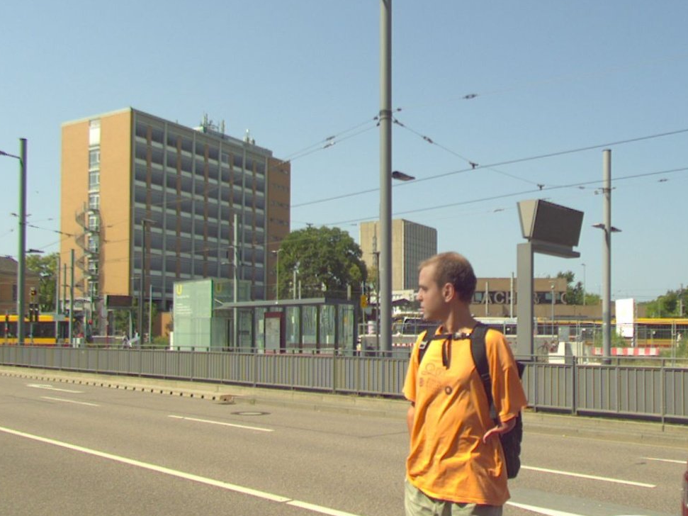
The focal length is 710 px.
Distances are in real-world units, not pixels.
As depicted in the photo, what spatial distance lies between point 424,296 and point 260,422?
1027 centimetres

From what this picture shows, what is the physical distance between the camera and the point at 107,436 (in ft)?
33.3

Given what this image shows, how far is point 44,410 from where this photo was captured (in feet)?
47.7

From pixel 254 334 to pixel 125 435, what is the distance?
81.9 feet

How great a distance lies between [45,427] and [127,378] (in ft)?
35.1

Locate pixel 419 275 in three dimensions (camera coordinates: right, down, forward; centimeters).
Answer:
(29, 7, 271)

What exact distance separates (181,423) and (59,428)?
190 cm

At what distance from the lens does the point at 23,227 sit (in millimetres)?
29187

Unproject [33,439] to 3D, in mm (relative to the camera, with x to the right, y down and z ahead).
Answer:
(-4194, 2397, 9654)

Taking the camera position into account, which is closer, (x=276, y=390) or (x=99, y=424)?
(x=99, y=424)

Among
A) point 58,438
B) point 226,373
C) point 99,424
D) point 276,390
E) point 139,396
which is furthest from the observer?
point 139,396

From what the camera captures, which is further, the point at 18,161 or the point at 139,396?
the point at 18,161

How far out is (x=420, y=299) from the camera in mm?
2790

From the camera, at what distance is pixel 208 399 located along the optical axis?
17380 mm

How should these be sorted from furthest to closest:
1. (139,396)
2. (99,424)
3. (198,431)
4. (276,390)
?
(139,396), (276,390), (99,424), (198,431)

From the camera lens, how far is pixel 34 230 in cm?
2968

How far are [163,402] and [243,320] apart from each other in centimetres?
2346

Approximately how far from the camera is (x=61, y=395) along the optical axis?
1911 centimetres

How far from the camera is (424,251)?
2678mm

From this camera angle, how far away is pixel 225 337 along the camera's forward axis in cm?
3978

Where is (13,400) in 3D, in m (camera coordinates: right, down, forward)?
(-7.84, 3.32, 17.06)

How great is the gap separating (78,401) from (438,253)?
52.4ft
